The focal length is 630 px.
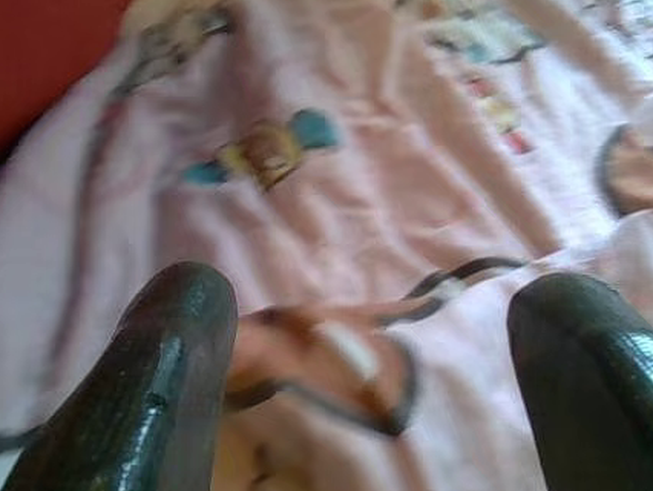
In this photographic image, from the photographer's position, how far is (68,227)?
38.2cm

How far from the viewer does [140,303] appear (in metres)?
0.090

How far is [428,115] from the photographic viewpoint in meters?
0.603

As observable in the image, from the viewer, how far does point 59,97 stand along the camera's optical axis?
46.8 cm

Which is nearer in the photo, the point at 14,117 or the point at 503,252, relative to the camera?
the point at 14,117

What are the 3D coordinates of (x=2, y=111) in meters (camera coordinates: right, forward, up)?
(-0.203, 0.387, 0.084)

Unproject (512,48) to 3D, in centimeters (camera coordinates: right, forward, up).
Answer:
(22.4, 75.5, 23.8)

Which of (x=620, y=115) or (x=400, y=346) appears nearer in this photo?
(x=400, y=346)

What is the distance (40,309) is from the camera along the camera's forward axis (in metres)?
0.331

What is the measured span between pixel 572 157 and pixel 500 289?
0.280 meters

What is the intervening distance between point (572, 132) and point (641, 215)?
25.3 cm

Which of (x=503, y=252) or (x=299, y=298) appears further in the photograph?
(x=503, y=252)

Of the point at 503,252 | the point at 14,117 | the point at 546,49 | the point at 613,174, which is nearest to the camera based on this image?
the point at 14,117

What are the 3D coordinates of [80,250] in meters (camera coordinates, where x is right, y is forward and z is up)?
(-0.151, 0.377, -0.003)

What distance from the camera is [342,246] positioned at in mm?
463

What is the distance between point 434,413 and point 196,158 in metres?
0.299

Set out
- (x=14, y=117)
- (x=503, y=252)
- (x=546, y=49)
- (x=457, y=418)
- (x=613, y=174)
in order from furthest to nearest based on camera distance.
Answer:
1. (x=546, y=49)
2. (x=613, y=174)
3. (x=503, y=252)
4. (x=14, y=117)
5. (x=457, y=418)

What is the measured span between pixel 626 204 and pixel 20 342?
524 mm

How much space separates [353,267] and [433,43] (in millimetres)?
377

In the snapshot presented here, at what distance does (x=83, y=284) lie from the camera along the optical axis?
1.179 feet

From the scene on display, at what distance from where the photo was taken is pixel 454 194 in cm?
52.5

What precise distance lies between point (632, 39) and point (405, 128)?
43.2 cm

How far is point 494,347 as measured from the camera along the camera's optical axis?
365 mm
